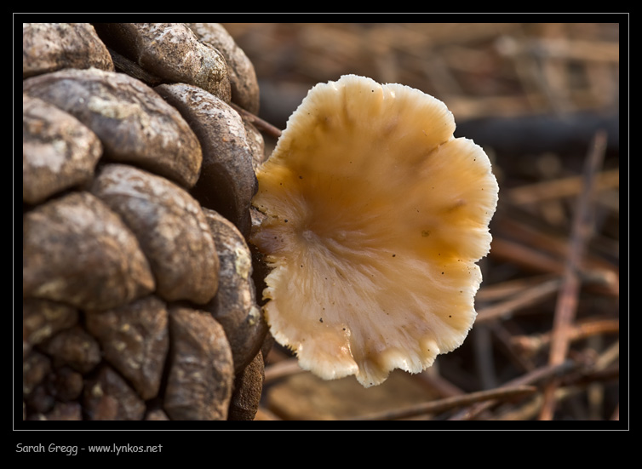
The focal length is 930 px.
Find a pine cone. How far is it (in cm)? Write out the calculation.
Position in the image: (138, 224)
Edges: (131, 26), (145, 418)
Apparent size = √((145 − 131)² + (418 − 26)²) = 392 px
Actual size ≈ 4.4 cm
Depth = focal length × actual size / apparent size = 930 × 4.4 / 392 = 10.4 cm
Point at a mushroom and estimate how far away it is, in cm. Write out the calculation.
Position in the image: (373, 231)
Edges: (365, 386), (378, 85)
Apparent size = √((378 − 365)² + (386 − 85)²) = 301 px
Actual size ≈ 4.0 cm
Depth = focal length × actual size / apparent size = 930 × 4.0 / 301 = 12.4 cm
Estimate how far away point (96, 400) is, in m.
0.102
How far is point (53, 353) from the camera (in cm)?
10.0
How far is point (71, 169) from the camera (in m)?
0.099
